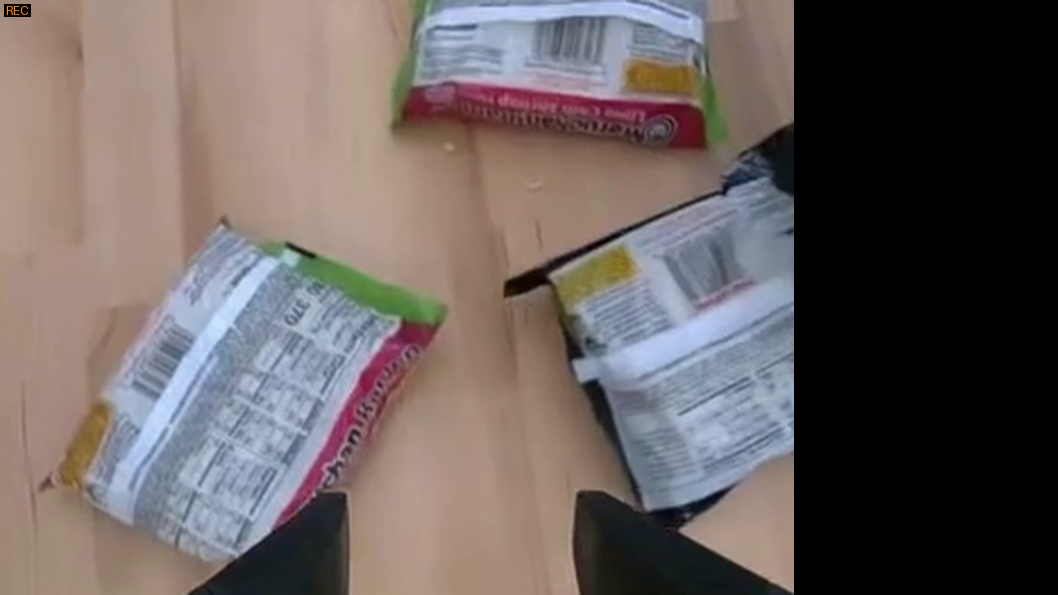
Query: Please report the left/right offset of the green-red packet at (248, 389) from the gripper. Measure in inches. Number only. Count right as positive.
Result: -2.7
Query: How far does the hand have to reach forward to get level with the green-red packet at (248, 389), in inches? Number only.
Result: 6.4
